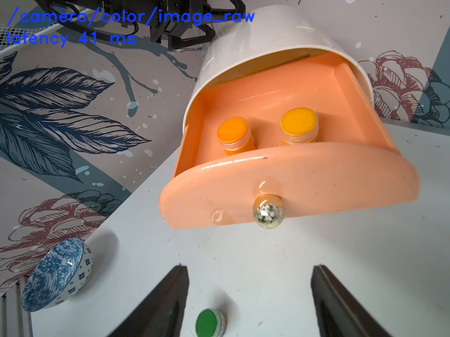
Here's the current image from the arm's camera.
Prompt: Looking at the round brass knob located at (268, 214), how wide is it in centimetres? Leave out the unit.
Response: 2.1

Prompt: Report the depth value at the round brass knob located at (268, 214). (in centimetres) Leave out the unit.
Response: 12.7

